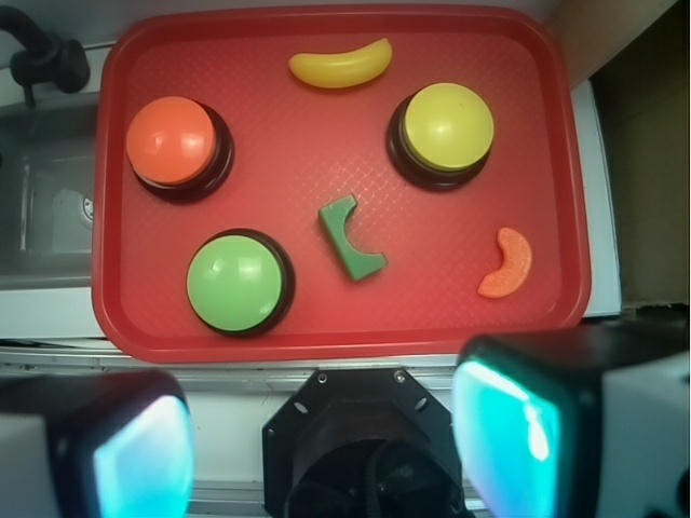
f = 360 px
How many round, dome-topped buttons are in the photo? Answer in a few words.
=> Three buttons
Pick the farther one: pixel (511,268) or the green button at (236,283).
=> pixel (511,268)
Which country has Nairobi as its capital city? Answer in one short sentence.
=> Nairobi is the capital of Kenya.
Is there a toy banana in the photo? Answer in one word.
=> Yes
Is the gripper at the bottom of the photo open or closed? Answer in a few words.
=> It is open
